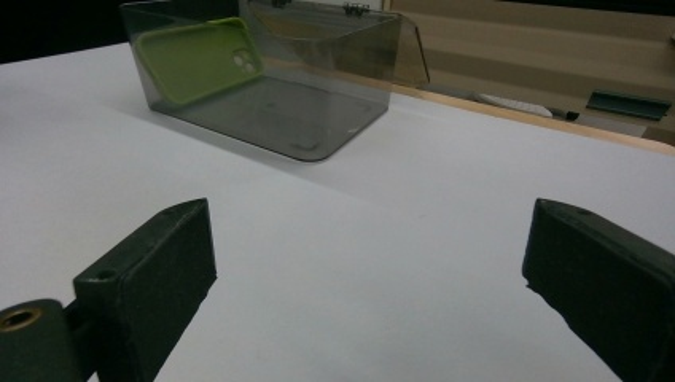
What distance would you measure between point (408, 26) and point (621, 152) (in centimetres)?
24.2

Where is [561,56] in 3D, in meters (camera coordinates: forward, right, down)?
(1.169, 0.763, -0.457)

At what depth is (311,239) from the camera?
0.706 feet

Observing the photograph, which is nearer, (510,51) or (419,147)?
(419,147)

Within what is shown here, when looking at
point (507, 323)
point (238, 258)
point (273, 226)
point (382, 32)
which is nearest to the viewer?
point (507, 323)

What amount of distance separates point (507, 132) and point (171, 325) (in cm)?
36.3

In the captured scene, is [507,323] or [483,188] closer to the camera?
[507,323]

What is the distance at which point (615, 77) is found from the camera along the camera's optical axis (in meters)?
1.120

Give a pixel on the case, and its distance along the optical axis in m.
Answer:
[199, 56], 0.286 m

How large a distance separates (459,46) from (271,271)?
1375 mm

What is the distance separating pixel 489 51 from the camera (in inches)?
50.33

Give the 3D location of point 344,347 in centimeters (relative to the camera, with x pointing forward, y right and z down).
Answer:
(15.8, 0.4, 7.2)

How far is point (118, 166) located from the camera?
275 millimetres

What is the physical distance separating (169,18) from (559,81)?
1.331 metres

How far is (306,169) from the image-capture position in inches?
11.11

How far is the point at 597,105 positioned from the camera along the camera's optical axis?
1.184 m

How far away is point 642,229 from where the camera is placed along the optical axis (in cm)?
23.4

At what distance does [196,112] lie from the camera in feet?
1.073
